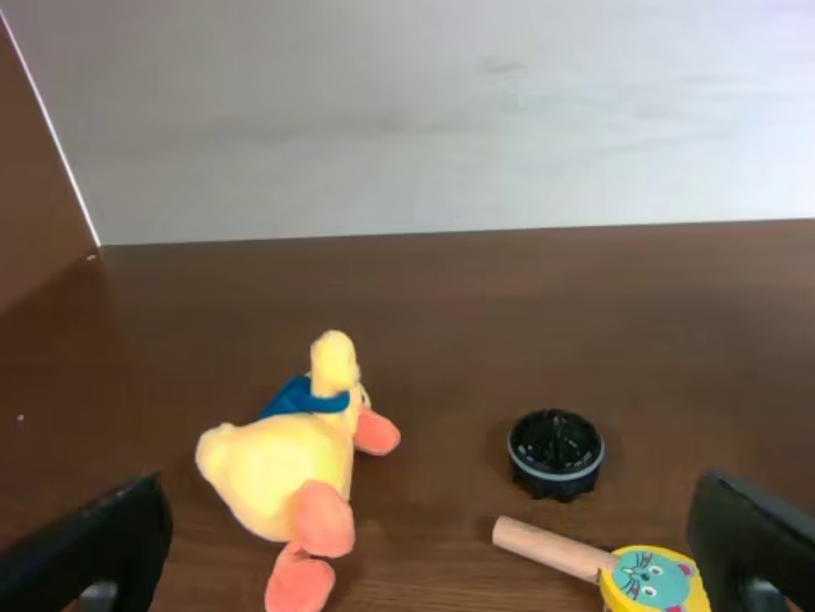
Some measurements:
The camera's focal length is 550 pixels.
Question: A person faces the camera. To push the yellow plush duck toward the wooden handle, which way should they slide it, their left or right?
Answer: left

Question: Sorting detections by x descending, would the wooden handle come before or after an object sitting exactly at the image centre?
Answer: before

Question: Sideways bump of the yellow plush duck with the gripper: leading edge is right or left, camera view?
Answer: left

